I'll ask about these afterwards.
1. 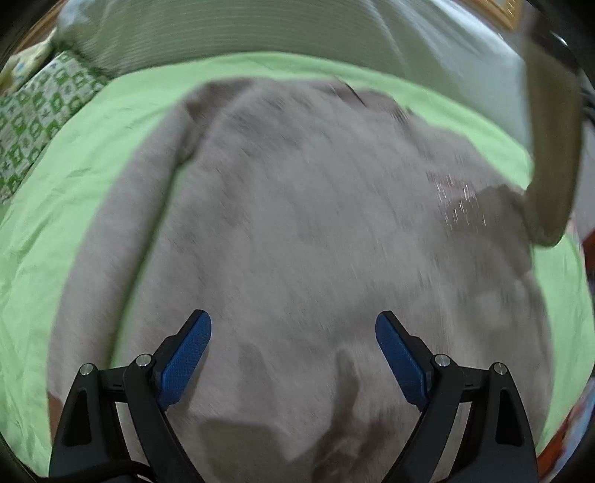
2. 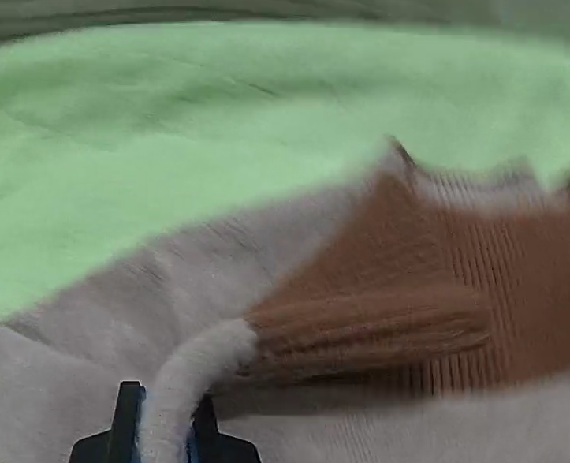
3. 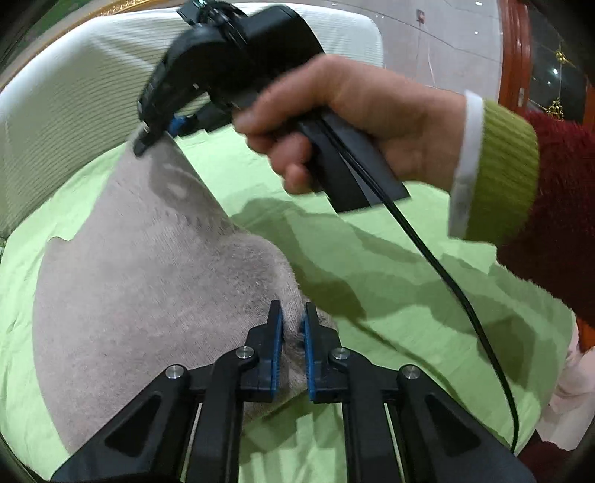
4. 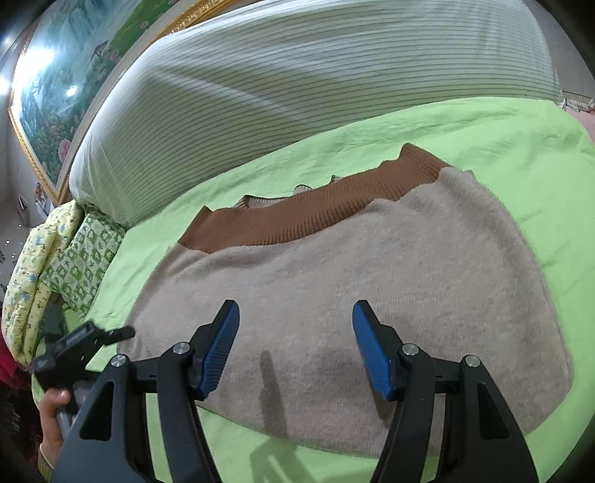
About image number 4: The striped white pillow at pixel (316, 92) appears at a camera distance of 33.2cm.
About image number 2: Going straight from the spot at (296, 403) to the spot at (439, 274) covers 6.8cm.
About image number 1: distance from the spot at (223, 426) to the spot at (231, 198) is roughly 18.3cm
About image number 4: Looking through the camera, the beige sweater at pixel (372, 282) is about 15.8cm away.
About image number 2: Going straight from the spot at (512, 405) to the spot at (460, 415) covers 2.2cm.
